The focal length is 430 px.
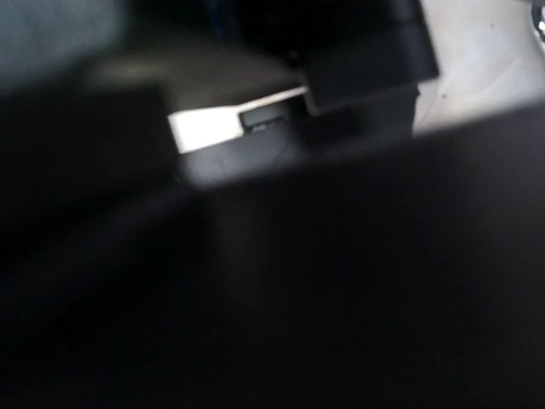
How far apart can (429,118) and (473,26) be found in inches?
1.41

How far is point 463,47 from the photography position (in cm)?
13.8

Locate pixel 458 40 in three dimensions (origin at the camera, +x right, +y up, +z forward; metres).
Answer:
(0.066, 0.057, 0.138)

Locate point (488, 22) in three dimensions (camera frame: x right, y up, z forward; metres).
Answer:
(0.076, 0.063, 0.135)

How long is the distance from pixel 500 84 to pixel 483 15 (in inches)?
0.98

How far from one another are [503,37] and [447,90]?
28 mm

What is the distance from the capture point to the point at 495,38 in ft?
0.445

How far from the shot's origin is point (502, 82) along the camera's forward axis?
0.139 meters

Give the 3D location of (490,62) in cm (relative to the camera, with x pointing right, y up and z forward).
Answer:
(7.7, 5.0, 13.8)

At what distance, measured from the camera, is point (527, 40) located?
0.134 m

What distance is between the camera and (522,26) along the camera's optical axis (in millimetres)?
133

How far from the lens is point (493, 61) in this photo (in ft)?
0.451

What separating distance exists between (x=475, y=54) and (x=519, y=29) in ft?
0.062

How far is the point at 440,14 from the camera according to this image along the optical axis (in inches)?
5.37

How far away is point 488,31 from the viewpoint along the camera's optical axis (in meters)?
0.135

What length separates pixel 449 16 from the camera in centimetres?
13.6
